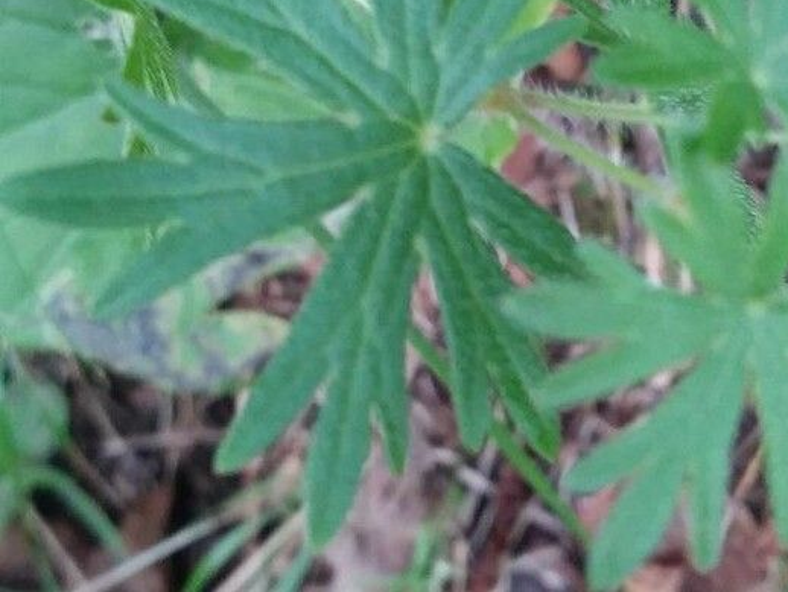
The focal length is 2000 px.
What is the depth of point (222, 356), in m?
0.263
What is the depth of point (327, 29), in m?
0.156
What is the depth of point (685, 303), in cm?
14.5
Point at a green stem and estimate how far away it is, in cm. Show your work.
Position in the image: (507, 445)
Endpoints: (409, 326), (587, 539)
Size in the image = √((587 − 409)² + (539 − 326)²) = 278 px
True size ≈ 3.0 cm
Distance from the camera = focal length × true size / size in the image = 2000 × 3.0 / 278 = 21.6 cm
